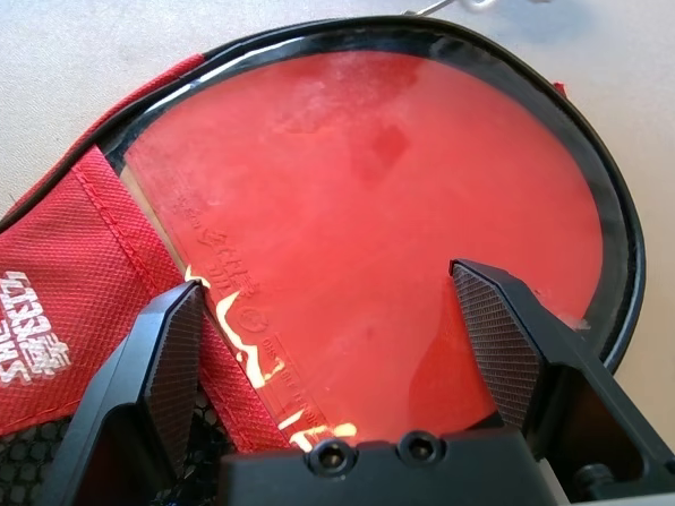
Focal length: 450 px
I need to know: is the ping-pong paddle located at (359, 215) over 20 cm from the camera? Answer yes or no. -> No.
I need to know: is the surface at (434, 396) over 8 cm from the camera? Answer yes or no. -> Yes.
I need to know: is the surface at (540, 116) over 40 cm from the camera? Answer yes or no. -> No.
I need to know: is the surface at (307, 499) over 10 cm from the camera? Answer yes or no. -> No.
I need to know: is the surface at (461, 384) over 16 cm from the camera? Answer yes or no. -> No.
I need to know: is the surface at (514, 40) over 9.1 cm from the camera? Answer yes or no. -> Yes.
